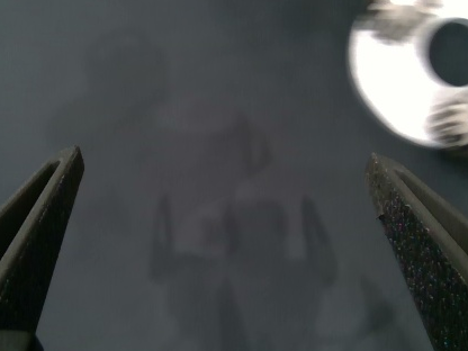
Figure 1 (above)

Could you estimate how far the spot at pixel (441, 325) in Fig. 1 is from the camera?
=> 9.3 cm
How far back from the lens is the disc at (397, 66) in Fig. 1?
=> 27.2 cm
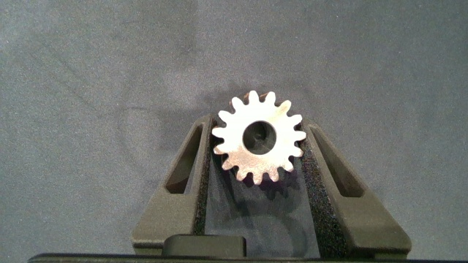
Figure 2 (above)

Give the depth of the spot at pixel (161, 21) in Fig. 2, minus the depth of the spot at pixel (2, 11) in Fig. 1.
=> -15.3 cm
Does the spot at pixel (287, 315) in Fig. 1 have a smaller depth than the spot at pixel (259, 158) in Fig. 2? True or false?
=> false
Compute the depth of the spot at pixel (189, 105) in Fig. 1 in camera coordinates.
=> 27.3 cm
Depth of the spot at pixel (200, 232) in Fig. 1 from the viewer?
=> 26.6 cm
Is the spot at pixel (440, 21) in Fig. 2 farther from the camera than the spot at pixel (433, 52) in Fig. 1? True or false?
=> false
